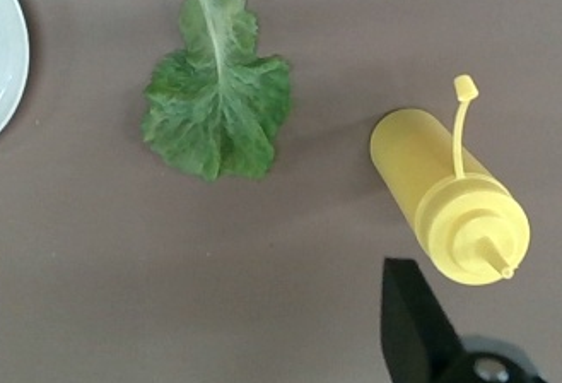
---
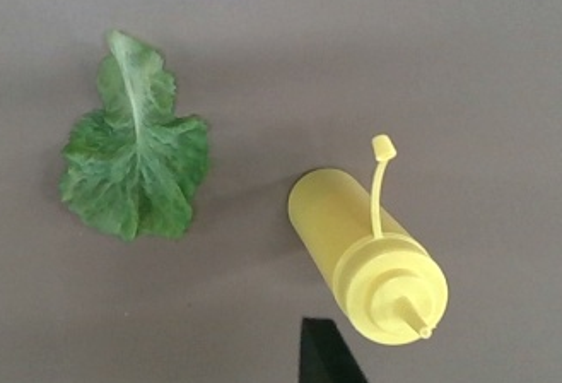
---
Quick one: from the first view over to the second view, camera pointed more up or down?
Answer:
up
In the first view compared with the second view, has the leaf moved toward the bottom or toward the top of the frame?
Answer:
toward the top
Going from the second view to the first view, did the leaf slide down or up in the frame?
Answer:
up
